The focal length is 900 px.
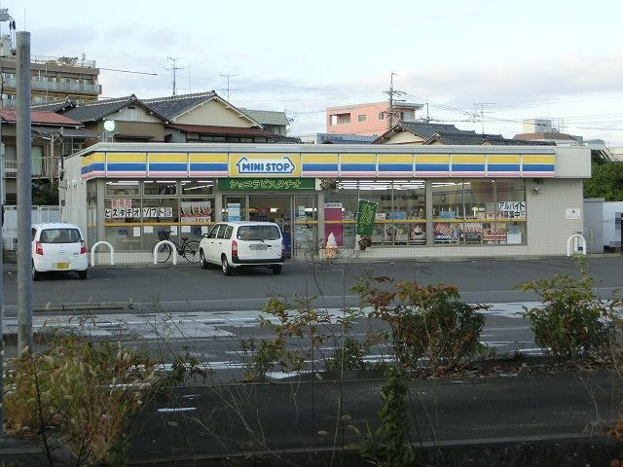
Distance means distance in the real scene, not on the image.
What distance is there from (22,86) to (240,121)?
5347 cm

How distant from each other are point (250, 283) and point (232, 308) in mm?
6815

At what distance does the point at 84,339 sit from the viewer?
25.6 feet

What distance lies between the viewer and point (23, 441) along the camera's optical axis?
6.13 m

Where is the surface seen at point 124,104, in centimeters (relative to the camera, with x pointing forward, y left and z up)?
(5456, 1133, 780)

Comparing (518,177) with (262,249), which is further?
(518,177)

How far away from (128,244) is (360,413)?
2793cm

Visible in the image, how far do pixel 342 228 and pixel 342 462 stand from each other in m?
30.7

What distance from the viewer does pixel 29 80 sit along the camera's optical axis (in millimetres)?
7555

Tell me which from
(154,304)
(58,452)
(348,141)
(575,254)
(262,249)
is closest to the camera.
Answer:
(58,452)

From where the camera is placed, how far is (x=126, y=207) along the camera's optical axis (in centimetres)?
3431

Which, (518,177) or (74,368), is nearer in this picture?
(74,368)

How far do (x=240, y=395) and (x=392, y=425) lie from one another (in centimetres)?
247

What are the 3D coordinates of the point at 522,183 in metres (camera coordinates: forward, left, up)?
(38.25, -8.94, 2.13)

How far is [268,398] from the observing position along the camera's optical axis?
7.80 metres

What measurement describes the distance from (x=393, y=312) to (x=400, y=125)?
2027 inches

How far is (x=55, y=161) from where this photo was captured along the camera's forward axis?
52281mm

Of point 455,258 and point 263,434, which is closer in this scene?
point 263,434

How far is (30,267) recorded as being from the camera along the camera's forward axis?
838 centimetres

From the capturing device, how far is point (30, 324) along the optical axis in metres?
7.92

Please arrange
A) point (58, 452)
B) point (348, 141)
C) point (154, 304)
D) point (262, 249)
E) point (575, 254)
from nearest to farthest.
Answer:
point (58, 452) → point (154, 304) → point (575, 254) → point (262, 249) → point (348, 141)

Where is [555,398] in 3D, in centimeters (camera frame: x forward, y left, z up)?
(789, -213, -144)

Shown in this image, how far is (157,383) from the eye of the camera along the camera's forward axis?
7.07 m
